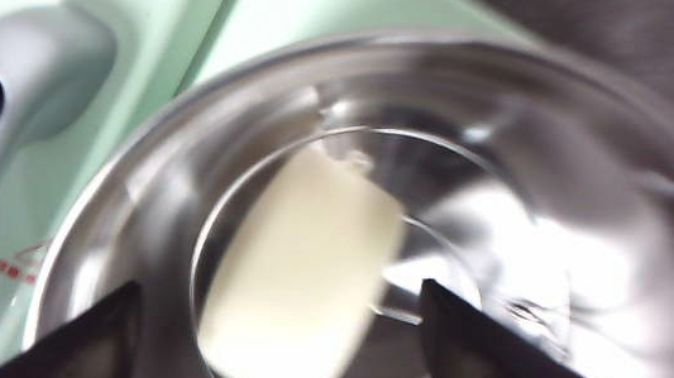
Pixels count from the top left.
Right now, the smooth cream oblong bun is 0.9 centimetres from the gripper tips.
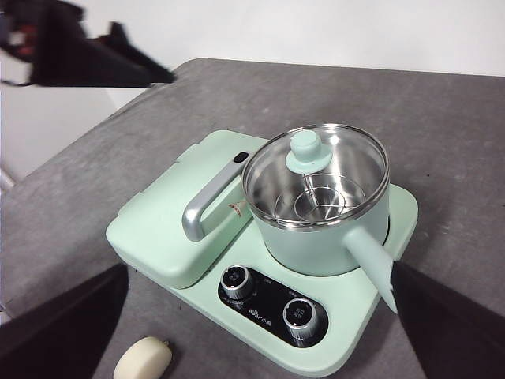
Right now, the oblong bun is 33.6 centimetres from the gripper tips.
